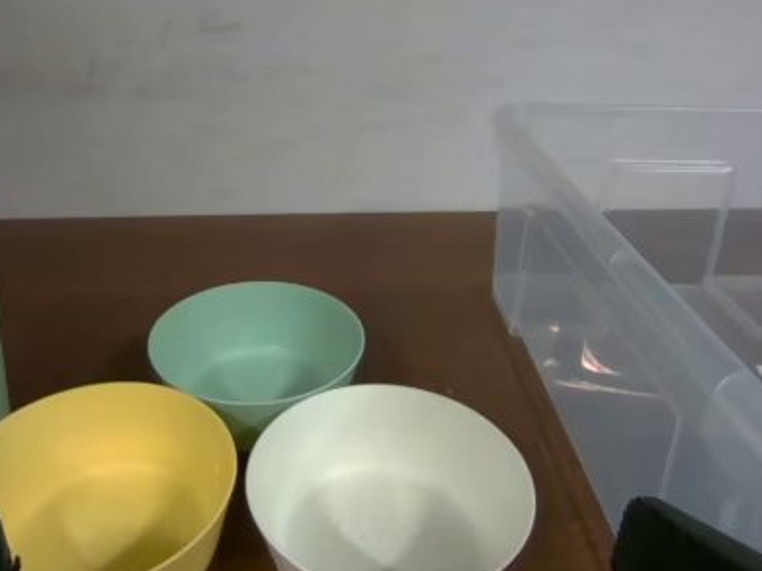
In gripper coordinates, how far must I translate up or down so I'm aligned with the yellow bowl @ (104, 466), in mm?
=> 141 mm down.
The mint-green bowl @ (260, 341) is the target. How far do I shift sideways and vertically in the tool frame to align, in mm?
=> 39 mm left / 129 mm down.
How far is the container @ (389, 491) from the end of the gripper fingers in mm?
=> 231 mm.
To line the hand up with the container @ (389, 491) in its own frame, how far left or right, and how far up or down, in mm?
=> 35 mm right / 148 mm down.
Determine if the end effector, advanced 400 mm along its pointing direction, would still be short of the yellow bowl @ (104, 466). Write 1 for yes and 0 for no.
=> 0
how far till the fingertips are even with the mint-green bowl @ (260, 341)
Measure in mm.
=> 294 mm.
